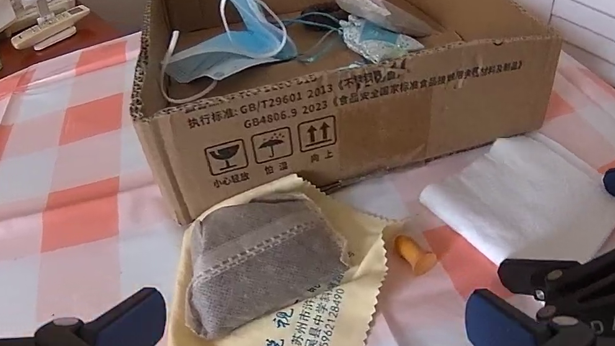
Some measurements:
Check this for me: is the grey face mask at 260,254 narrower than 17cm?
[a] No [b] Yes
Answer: b
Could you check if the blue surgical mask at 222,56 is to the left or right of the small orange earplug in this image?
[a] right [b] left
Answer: b
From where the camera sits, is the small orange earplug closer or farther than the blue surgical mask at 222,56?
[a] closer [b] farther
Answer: a
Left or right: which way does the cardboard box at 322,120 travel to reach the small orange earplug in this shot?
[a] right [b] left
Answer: a
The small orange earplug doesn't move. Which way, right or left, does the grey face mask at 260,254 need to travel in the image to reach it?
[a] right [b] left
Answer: a
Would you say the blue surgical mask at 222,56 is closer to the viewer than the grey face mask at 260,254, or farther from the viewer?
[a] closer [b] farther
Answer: b
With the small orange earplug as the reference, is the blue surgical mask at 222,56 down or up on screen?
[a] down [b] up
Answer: b
